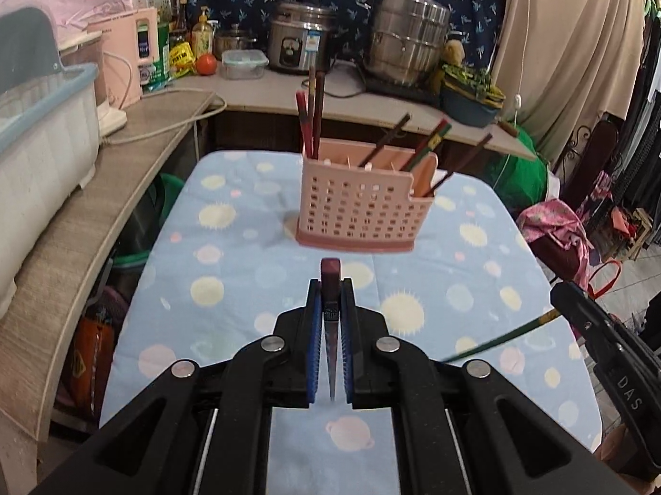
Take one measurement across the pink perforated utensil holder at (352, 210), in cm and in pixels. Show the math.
Actual span ≈ 18.0 cm
Opposite edges: (301, 190), (430, 206)
Span in the image = √((430 − 301)² + (206 − 190)²) = 130 px
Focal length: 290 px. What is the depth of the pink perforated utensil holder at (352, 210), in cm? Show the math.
Distance from the camera = focal length × actual span / span in the image = 290 × 18.0 / 130 = 40.2 cm
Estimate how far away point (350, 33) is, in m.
1.117
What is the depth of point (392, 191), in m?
0.370
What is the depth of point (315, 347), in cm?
8.1
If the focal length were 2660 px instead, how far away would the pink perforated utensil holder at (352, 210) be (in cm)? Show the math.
Distance from the camera = focal length × actual span / span in the image = 2660 × 18.0 / 130 = 368.3 cm
